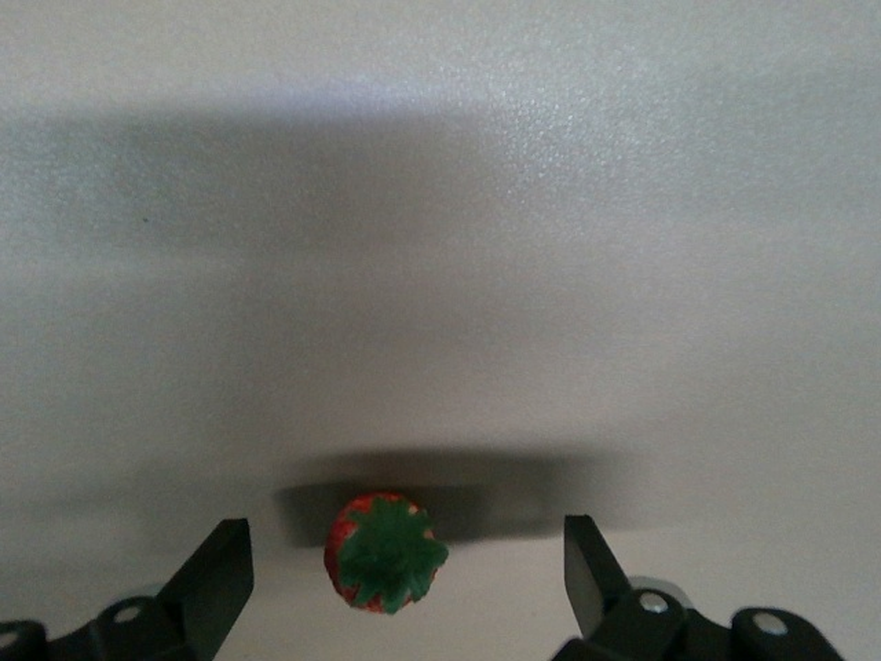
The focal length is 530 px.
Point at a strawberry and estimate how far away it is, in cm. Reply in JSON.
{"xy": [384, 551], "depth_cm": 14.0}
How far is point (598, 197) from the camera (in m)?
0.13
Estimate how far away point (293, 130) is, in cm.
12.4
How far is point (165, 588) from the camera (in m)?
0.12
